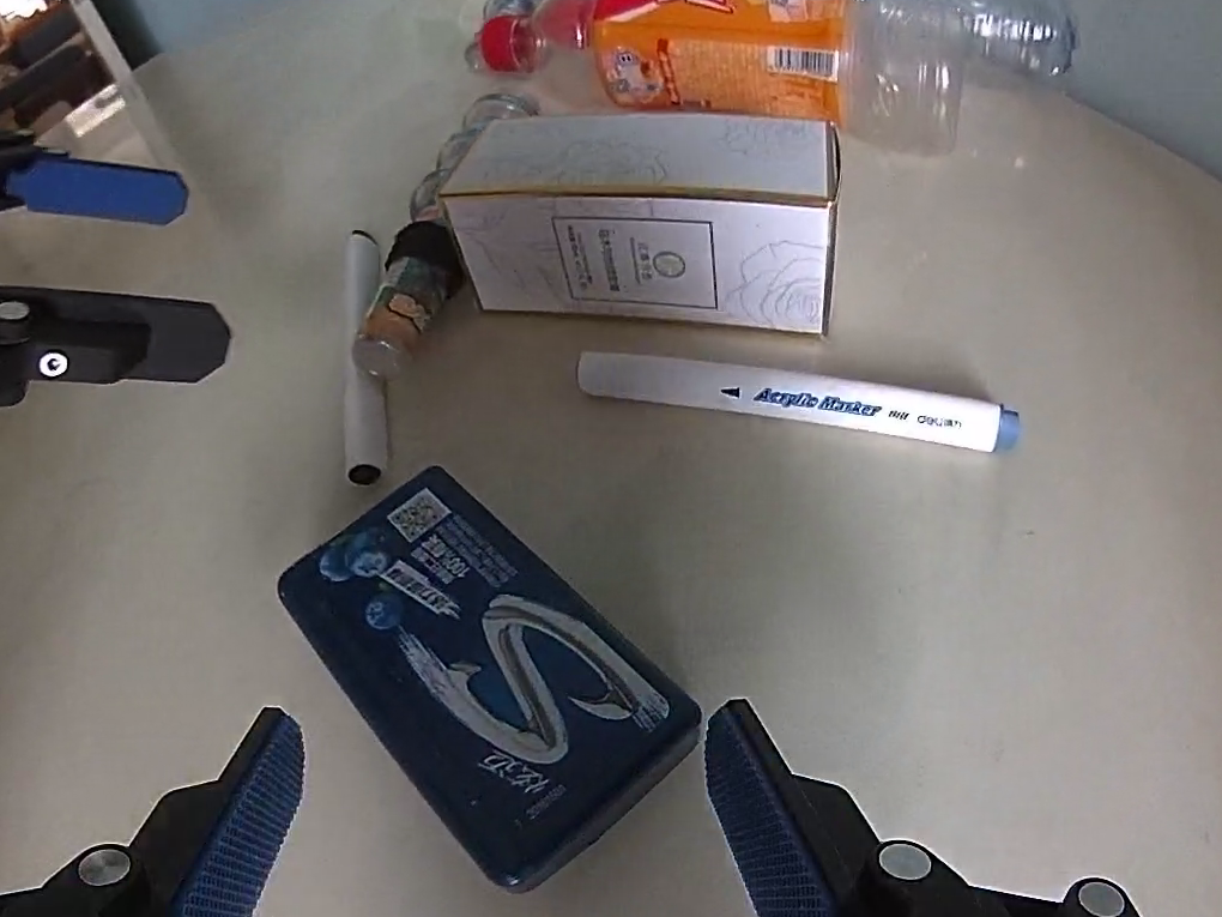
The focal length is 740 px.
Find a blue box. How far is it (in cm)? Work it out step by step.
Location: (491, 675)
Edges: (387, 750), (575, 593)
Size in pixels = √((575 − 387)² + (750 − 593)²) = 245 px
Physical size ≈ 4.9 cm
Distance = focal length × physical size / size in pixels = 740 × 4.9 / 245 = 14.8 cm
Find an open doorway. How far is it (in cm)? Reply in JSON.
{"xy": [16, 31], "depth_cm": 279.1}
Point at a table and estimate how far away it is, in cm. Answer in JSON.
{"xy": [1094, 715], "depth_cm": 12.2}
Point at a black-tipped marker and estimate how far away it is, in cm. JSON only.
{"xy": [367, 422], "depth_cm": 20.7}
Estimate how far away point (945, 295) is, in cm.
19.0
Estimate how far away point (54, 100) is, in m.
2.72
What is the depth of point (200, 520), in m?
0.22
